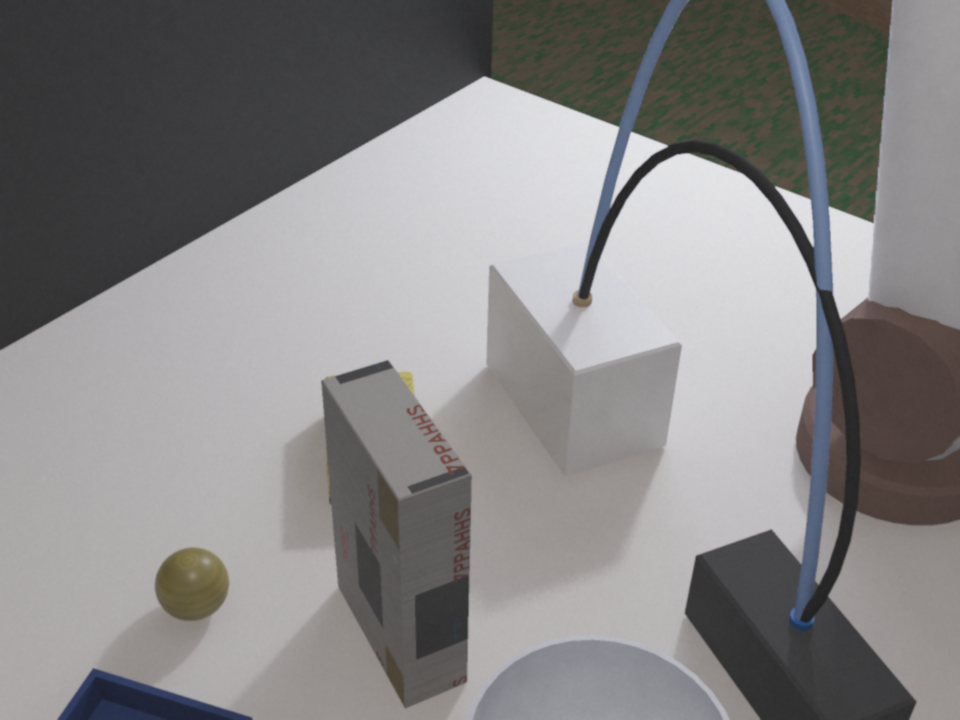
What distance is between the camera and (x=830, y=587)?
2.069ft

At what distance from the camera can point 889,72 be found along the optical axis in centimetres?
68.5

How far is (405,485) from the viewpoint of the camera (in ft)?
1.907

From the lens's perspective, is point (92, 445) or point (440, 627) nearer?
point (440, 627)

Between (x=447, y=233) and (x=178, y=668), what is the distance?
472mm

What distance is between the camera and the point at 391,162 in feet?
3.728

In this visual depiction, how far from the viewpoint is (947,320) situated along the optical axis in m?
0.726

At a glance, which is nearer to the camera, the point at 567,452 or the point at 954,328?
the point at 954,328

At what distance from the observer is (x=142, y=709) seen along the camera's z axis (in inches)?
26.39

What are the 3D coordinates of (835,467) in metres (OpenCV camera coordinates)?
(0.231, 0.070, 0.795)

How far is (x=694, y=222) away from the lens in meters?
1.068

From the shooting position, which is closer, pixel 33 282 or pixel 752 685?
pixel 752 685

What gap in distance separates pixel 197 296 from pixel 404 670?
42.3cm

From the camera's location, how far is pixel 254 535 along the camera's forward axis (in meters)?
0.777

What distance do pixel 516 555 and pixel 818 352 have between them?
0.259 m

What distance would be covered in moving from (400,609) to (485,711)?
7.0cm

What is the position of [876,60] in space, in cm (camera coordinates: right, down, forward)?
(96.6, -72.9, 298.1)
